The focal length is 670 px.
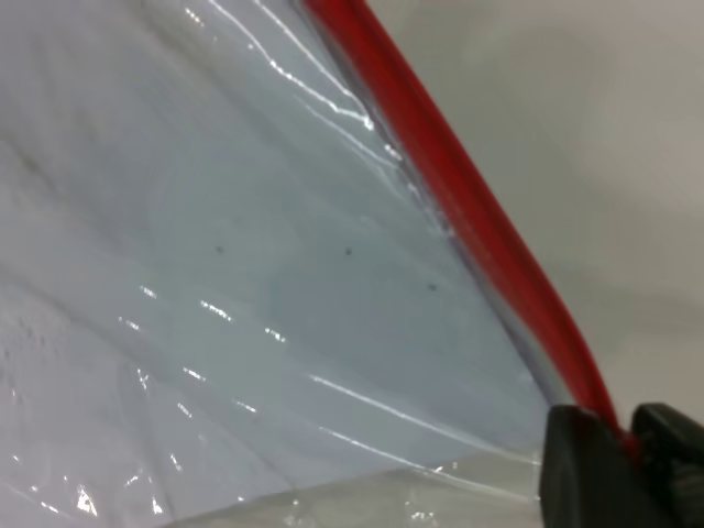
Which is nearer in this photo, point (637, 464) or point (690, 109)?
point (637, 464)

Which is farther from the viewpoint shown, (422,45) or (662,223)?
(422,45)

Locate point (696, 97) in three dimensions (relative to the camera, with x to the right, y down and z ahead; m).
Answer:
(0.100, -0.049, 0.192)

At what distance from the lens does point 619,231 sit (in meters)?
0.185

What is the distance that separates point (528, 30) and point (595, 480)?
0.168 meters

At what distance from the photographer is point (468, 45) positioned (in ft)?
0.753

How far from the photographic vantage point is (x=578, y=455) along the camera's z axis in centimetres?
10.4

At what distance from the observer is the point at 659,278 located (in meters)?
0.176

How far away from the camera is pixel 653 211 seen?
18.4cm

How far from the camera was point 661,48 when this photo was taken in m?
0.202

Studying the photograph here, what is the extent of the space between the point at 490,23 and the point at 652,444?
16.0 centimetres

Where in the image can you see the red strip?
(462, 198)

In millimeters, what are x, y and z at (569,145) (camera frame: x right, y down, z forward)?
(66, -37, 201)

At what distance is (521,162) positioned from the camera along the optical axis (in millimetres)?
204

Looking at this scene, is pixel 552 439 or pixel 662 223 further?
pixel 662 223

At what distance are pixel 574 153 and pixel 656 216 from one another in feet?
0.100

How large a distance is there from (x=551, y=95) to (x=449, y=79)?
0.115 feet

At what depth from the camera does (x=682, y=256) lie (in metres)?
0.176
